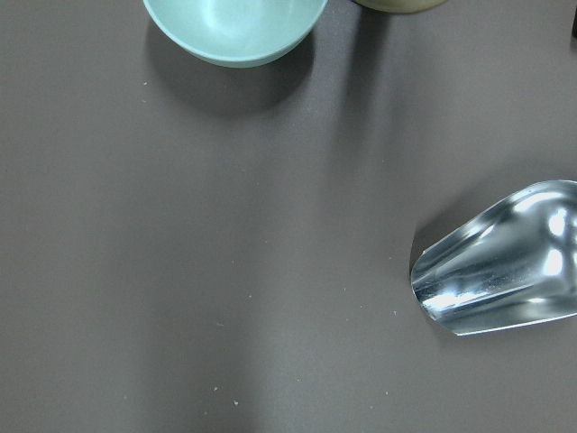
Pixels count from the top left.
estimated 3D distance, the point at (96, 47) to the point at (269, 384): 30.2 cm
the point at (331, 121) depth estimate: 33.6 cm
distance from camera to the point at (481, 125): 33.9 cm
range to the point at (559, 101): 34.1 cm
